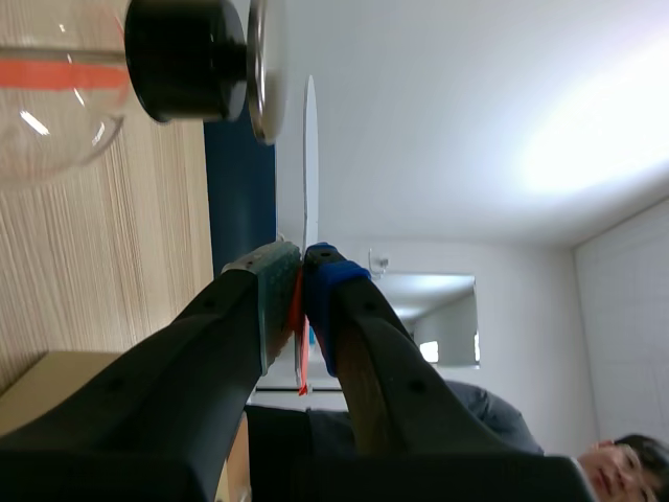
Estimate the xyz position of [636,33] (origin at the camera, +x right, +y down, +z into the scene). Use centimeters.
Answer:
(81.6, -59.3, 111.5)

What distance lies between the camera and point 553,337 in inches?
99.95

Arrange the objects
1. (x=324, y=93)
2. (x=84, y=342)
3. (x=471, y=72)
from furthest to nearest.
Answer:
(x=324, y=93)
(x=471, y=72)
(x=84, y=342)

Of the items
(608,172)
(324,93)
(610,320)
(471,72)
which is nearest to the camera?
(471,72)

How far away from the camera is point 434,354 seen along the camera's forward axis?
2831mm

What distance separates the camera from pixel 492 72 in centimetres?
128.3

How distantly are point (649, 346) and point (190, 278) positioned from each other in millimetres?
2368

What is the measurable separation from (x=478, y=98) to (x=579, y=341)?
1.867m

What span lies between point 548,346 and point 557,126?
154.6 centimetres

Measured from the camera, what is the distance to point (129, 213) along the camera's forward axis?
334 millimetres

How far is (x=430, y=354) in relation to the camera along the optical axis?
2.839m

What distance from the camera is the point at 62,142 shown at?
250 millimetres

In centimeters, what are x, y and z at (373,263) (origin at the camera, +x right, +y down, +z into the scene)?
(21.6, 9.4, 269.2)

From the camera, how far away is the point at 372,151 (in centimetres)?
174.4

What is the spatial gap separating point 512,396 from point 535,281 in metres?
0.742

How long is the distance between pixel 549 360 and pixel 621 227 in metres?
0.887

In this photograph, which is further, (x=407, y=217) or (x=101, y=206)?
(x=407, y=217)

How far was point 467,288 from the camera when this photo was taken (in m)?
2.697

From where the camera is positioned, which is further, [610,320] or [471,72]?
[610,320]

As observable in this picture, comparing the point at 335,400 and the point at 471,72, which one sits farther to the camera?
the point at 335,400

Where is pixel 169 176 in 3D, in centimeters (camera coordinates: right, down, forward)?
(-17.3, -7.4, 41.4)

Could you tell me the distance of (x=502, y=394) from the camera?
8.048 ft

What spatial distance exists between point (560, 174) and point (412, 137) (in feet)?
2.450
